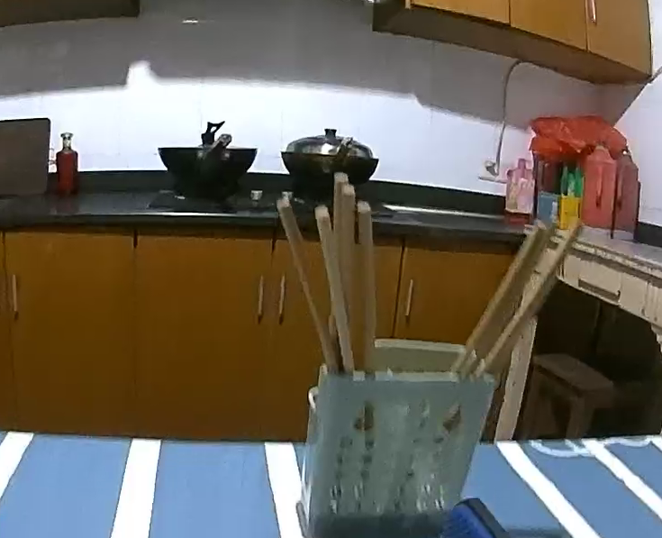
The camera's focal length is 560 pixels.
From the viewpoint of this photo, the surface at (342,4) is seven feet away.
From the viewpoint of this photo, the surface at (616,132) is seven feet away.
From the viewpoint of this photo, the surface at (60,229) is five feet away.
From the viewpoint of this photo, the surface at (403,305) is five feet away.
